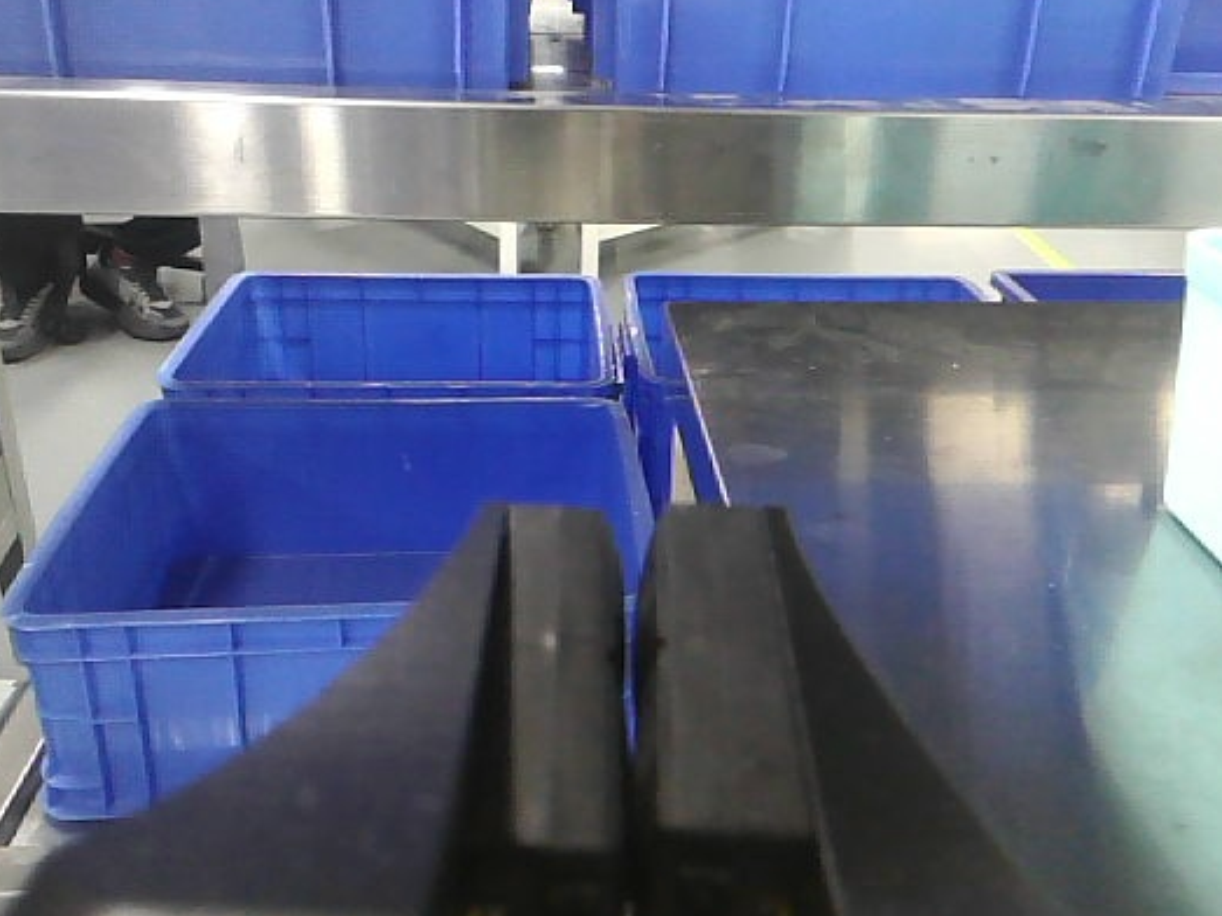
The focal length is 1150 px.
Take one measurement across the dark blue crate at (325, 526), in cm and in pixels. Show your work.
Real span ≈ 50.9 cm
Endpoints: (25, 660), (605, 402)
Span in the image = √((605 - 25)² + (660 - 402)²) = 635 px
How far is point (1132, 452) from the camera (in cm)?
47.5
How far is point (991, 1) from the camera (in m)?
0.626
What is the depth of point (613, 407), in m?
1.064
